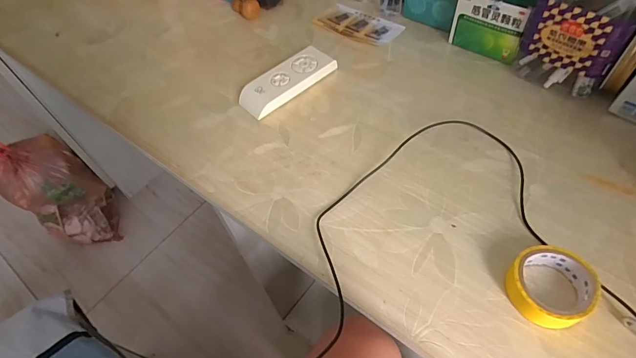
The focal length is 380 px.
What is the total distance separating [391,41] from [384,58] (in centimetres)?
4.0

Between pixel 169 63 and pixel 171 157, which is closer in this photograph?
pixel 171 157

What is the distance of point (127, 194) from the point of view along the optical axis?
120.7 cm

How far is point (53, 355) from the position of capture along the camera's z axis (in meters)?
0.515

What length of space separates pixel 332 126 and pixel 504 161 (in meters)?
0.185

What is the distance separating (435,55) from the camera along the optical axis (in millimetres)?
495

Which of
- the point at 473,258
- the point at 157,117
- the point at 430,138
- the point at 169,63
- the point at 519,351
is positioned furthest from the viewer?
the point at 169,63

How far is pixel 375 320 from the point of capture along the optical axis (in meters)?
0.314

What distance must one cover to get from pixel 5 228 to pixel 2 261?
0.102 meters

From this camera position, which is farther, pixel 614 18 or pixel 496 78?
pixel 496 78

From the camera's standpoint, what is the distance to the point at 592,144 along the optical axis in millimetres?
398

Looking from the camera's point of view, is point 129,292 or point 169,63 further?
point 129,292

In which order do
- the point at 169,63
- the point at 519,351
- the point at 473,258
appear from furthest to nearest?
the point at 169,63 → the point at 473,258 → the point at 519,351

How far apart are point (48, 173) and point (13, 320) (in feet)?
1.950

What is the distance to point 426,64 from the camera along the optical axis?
486 millimetres

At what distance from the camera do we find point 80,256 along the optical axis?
1107mm

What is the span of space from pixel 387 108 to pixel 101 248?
1.035m

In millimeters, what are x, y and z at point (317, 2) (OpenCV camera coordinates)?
(-1, -274, 585)

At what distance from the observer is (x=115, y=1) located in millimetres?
655

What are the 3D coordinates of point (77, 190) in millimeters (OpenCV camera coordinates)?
(-647, 32, 1015)

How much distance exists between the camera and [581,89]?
0.423 metres

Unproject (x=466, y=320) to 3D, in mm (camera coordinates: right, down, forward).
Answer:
(119, 113, 304)

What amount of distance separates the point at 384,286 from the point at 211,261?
2.883 feet
